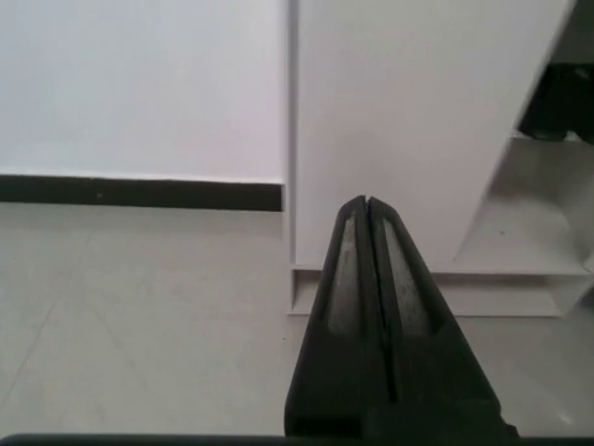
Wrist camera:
The distance from the camera to the spot at <130, 45> comes out to 676 mm.
Relative to the camera, the spot at <225, 421> sits at a depth of 603 mm.
In camera coordinates, the spot at <587, 392> has a depth of 635 mm.
The depth at the spot at <206, 276> is 776 mm.
Of the spot at <563, 165> and the spot at <78, 182>, nearest the camera position is the spot at <563, 165>.
